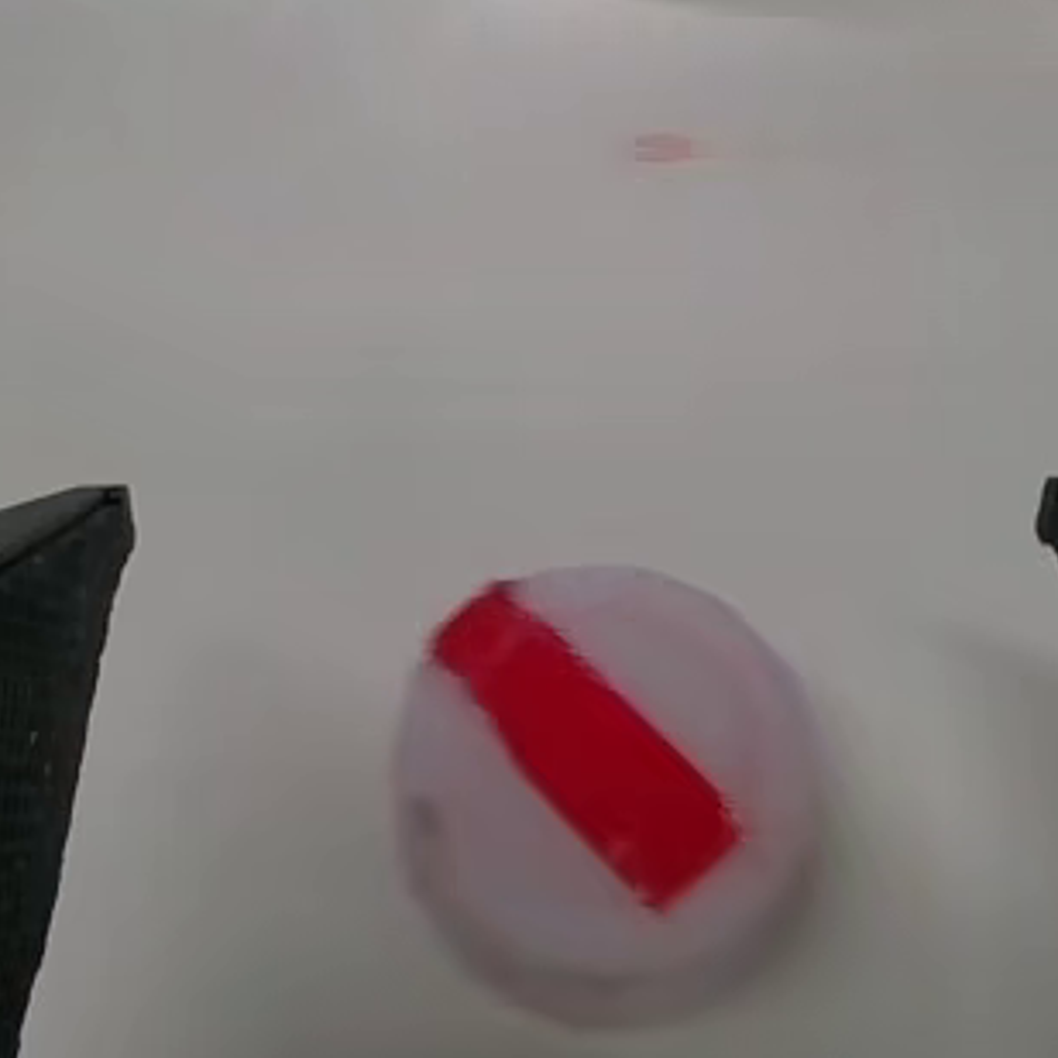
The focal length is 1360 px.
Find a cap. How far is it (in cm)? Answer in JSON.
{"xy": [599, 778], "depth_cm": 11.5}
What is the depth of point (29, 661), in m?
0.082
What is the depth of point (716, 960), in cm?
11.0
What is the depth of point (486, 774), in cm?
11.5
